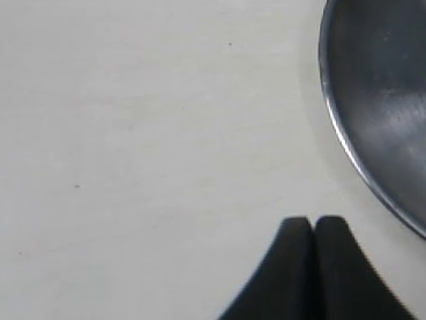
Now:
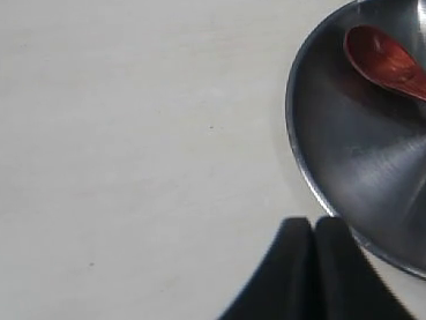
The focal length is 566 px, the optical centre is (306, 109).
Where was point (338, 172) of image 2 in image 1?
[369, 117]
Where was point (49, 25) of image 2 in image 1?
out of view
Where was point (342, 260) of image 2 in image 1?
on the gripper
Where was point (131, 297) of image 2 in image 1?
[119, 226]
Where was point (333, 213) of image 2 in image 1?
[358, 164]
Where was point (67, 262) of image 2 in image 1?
[49, 176]
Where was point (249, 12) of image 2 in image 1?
out of view
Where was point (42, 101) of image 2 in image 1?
out of view
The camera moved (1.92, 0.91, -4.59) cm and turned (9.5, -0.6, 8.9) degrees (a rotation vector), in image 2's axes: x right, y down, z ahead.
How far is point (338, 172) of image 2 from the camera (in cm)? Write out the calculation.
Same point in image 1: (369, 117)
Lens distortion: small
Corrected for the turn = (369, 117) rotated by (-9.5, 0.6, -8.9) degrees = (384, 201)
Shift in x = 384 - 338 = 46 px
Pixels from centre = 384 - 306 = 78 px
Depth = (focal length × move right - pixels from centre × move ahead) / shift = (566 × 1.92 - 78 × (-4.59)) / 46 = (1086.72 - (-358.02)) / 46 = 1444.74 / 46 = 31.4 cm
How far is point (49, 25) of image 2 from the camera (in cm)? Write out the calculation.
Same point in image 1: out of view, so can't triangulate
Estimated depth ≈ 34.8 cm
